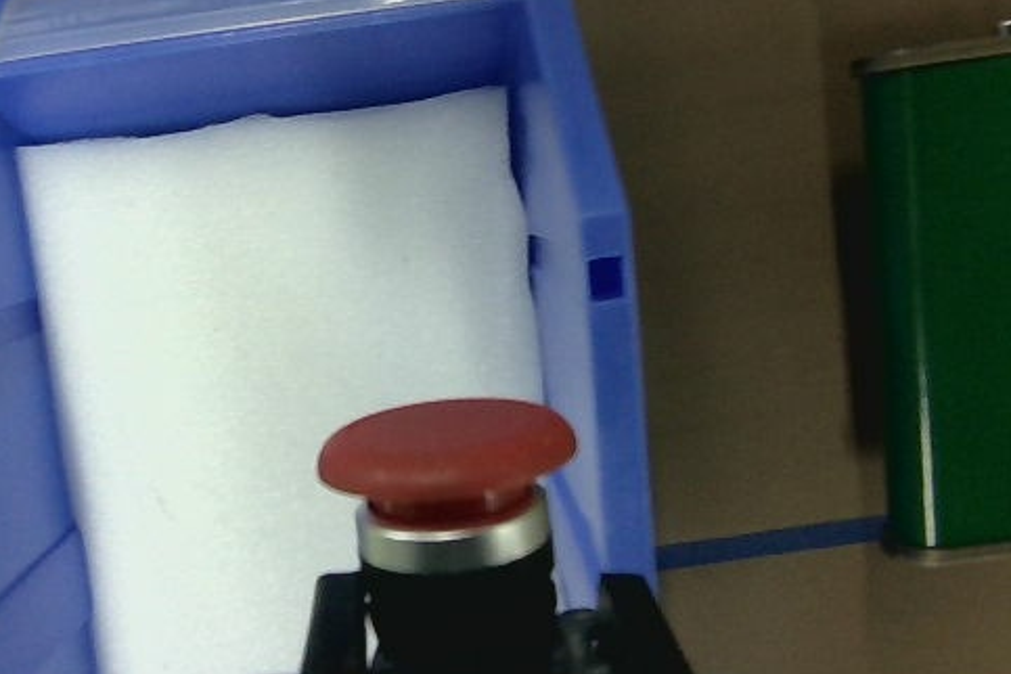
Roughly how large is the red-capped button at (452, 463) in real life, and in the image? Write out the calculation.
True size: about 4.1 cm
Edges: (319, 471), (569, 457)
Size in the image = sqrt((569 - 319)^2 + (471 - 457)^2) = 250 px
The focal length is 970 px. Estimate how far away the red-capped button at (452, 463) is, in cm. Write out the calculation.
Depth = focal length * true size / size in the image = 970 * 4.1 / 250 = 15.9 cm
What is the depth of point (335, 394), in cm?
34.3
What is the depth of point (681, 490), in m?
0.38
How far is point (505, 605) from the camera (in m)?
0.15
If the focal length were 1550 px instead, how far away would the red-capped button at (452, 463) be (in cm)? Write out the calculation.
Depth = focal length * true size / size in the image = 1550 * 4.1 / 250 = 25.4 cm
